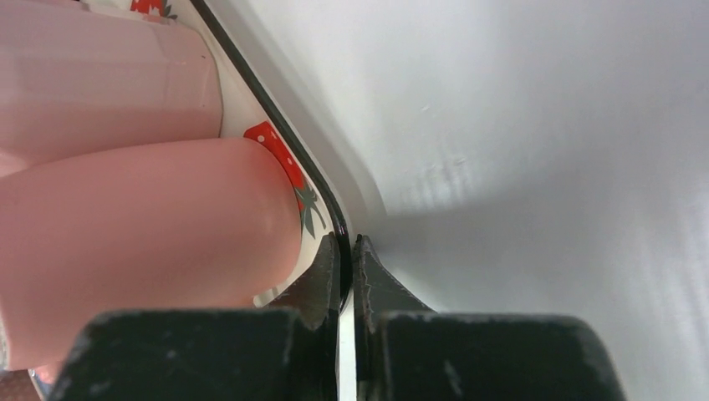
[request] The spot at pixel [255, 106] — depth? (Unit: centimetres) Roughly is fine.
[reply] 16
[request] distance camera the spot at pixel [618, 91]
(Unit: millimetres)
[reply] 91
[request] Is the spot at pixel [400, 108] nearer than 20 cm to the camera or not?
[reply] Yes
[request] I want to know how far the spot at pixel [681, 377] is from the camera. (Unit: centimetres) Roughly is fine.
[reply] 9
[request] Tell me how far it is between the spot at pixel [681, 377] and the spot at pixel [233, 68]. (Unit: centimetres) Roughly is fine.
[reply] 19
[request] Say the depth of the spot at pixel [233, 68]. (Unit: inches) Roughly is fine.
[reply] 6
